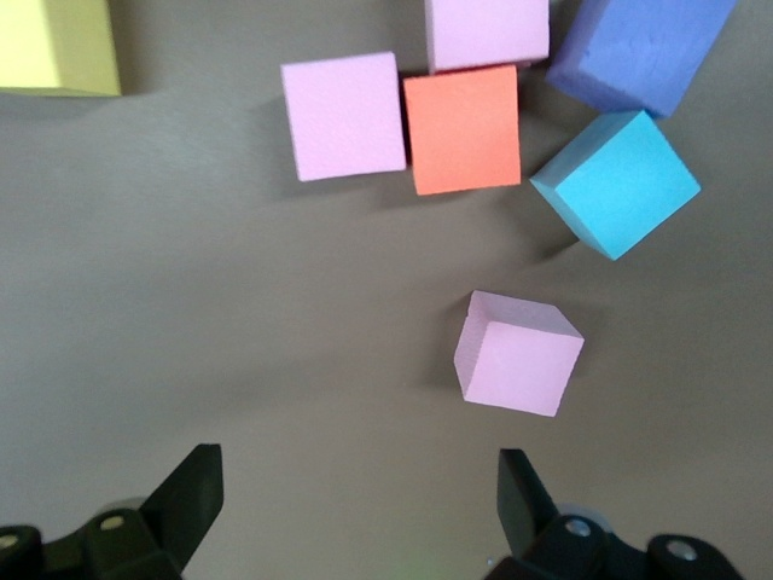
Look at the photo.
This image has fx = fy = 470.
How far must the jaws travel forward to reach the level of the light blue block at <619, 180>? [mm] A rough figure will do. Spell it out.
Answer:
One hundred nine millimetres.
Looking down the gripper's axis, how far ahead of the tips is the purple block at <632, 54>? [mm] A rough figure will do. Spell it out.
Answer:
Ninety-three millimetres.
Does the pale pink block at <471, 33> lie closer than 100 millimetres to the tips of the claw?
Answer:
No.
Would moving the gripper 72 millimetres in its pointing direction leave it still before the yellow block at <57, 53>?
Answer:
Yes.
How far across, left or right, is the purple block at <632, 54> from the jaws? [mm] A rough figure will do. Spell it out.
Answer:
Right one hundred thirty-six millimetres.
Relative to the claw's center line in the wrist camera, how far up or down is the purple block at <632, 54>? [mm] A rough figure will do. Spell it out.
Answer:
Up one hundred eighty millimetres.
Aligning with the yellow block at <57, 53>. Lateral correction? Vertical correction? [mm] A rough figure will do. Spell it out.
Answer:
Left one hundred seventy-two millimetres / up one hundred eighty-six millimetres.
The light blue block at <619, 180> sideways from the fingers: how far? [mm] A rough figure will do. Spell it out.
Answer:
Right one hundred thirty-nine millimetres.
